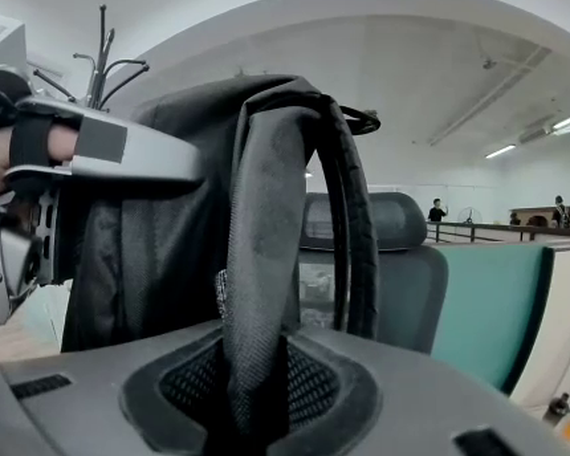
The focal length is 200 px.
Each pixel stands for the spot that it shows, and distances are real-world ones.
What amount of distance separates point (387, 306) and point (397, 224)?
20.5 cm

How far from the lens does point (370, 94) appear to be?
3.233 metres

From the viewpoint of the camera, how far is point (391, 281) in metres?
0.480

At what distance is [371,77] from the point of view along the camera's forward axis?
278.8cm

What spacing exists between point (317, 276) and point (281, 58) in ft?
10.270

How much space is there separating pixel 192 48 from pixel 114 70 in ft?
2.093

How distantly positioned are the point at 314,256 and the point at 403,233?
0.768ft

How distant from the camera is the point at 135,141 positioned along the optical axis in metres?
0.078

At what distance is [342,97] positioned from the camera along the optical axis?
336.7 cm

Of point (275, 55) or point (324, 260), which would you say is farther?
point (275, 55)

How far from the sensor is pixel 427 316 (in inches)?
17.54

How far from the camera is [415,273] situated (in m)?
0.476

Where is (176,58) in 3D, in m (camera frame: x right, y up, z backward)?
(-0.660, 1.102, -0.937)

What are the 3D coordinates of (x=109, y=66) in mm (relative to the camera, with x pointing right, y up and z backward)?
(-559, 540, -395)

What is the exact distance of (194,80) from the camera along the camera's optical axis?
7.473ft

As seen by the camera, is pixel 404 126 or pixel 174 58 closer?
pixel 174 58

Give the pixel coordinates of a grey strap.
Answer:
(261, 255)

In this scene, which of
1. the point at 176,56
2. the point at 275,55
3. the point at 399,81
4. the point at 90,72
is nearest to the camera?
the point at 90,72
